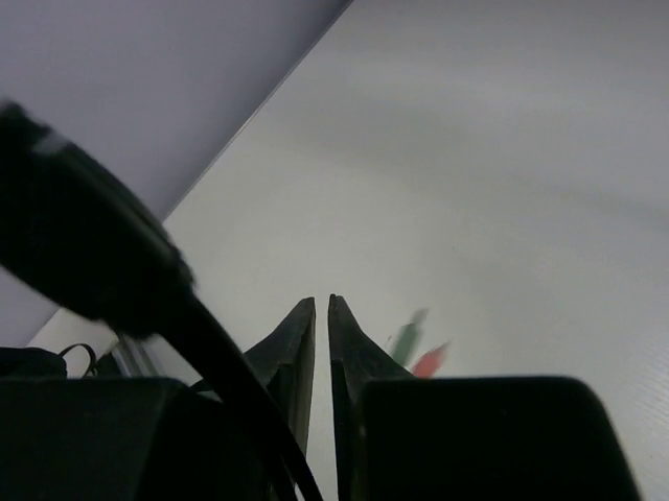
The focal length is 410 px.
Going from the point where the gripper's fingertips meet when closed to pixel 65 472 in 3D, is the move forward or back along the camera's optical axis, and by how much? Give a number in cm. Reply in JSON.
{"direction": "back", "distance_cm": 11.7}

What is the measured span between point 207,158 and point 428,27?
405 mm

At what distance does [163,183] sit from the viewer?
68.0 cm

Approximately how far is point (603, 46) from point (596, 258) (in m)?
0.226

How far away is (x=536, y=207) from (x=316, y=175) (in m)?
0.256

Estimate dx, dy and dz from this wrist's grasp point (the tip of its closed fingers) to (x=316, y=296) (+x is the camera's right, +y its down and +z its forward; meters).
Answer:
(-0.015, 0.024, 0.262)

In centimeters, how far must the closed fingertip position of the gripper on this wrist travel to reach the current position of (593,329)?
22.3

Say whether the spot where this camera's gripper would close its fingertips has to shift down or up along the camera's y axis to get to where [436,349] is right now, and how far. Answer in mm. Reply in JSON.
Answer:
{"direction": "down", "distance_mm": 56}

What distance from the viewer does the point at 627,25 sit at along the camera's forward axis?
0.384 metres

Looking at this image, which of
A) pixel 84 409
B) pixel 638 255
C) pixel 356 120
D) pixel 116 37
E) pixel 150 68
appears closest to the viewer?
pixel 84 409

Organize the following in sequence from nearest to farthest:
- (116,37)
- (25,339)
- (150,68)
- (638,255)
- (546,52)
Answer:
(638,255)
(546,52)
(116,37)
(150,68)
(25,339)

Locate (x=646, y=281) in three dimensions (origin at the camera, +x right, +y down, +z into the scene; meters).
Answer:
(0.209, 0.019, 0.275)

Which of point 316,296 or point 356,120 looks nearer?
point 316,296

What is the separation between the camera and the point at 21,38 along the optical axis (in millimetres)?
504

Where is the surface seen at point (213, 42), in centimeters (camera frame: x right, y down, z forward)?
(-19.3, -33.2, 64.2)

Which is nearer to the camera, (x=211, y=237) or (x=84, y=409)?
(x=84, y=409)

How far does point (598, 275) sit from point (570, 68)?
221 mm

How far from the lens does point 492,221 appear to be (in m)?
0.355

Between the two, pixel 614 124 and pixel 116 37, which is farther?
pixel 116 37

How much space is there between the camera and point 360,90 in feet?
1.789

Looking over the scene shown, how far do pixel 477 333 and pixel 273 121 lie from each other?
44.5cm

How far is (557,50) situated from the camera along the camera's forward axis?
0.411 meters

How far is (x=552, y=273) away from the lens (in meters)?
0.309

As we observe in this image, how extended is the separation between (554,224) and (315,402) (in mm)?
246

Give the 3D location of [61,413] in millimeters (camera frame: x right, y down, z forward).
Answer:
(-22, 13, 33)

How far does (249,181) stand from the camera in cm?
56.9

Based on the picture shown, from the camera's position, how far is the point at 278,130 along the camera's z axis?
0.596 metres
